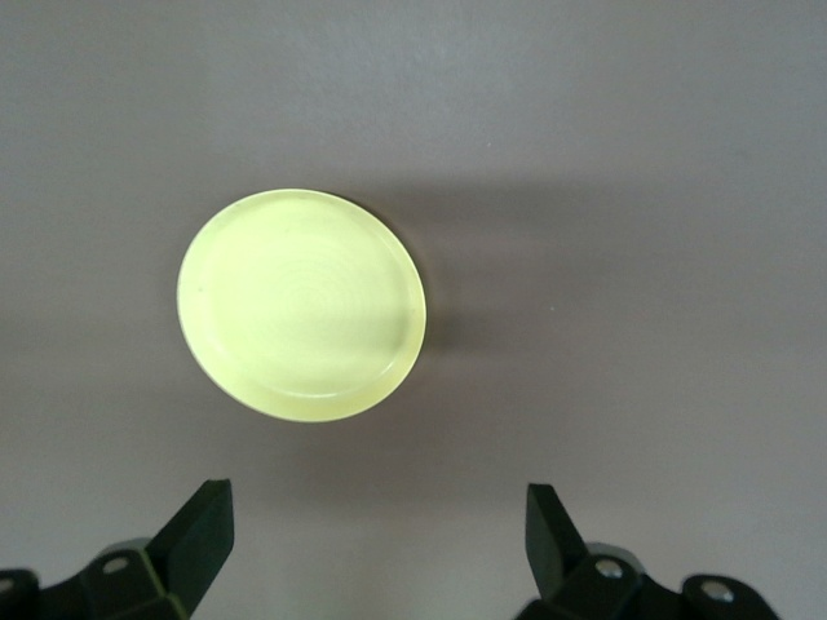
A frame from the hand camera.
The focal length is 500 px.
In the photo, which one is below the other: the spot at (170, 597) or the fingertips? The spot at (170, 597)
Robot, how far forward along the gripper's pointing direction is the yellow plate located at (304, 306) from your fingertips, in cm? Roughly 23.3 cm
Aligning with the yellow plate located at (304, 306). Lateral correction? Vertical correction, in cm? Left 7.5 cm; up 3.7 cm
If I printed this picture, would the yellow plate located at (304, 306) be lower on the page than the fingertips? No
